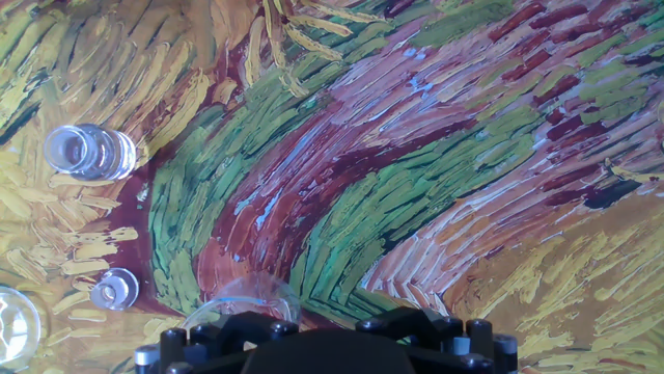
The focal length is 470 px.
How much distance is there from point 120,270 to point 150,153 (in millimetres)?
107

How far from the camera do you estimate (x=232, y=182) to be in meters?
0.423

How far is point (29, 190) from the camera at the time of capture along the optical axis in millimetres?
419

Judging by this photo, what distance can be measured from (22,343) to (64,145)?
198 mm

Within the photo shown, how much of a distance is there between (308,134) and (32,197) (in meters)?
0.252

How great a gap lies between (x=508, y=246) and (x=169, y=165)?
0.316 metres

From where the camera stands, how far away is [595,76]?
0.430m

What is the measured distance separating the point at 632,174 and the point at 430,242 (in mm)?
195

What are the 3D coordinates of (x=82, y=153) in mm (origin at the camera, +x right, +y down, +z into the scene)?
(-189, -22, 353)

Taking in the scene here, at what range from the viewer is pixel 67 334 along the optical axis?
41.9cm

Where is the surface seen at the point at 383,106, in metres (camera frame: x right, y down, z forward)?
(0.044, -0.069, 0.426)

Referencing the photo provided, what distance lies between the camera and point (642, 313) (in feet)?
1.411

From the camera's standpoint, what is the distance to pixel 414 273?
42.6cm

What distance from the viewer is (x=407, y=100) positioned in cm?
42.6

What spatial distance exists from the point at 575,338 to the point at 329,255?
0.236 metres

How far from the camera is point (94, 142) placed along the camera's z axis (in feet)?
1.151

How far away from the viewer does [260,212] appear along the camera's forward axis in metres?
0.424

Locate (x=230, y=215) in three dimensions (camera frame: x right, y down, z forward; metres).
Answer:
(-0.094, 0.029, 0.423)
